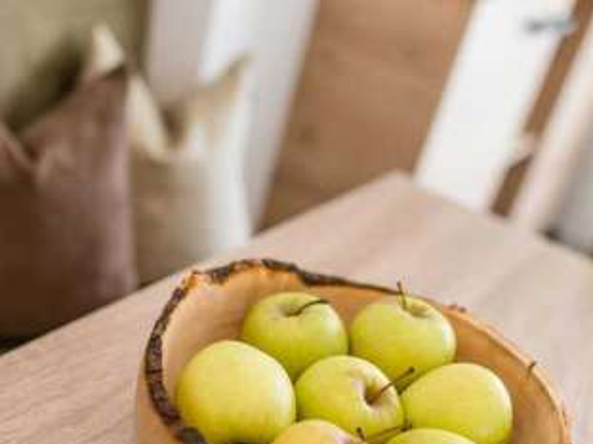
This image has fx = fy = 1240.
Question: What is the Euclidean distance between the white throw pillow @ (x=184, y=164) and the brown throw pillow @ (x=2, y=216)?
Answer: Estimated: 1.0 feet.

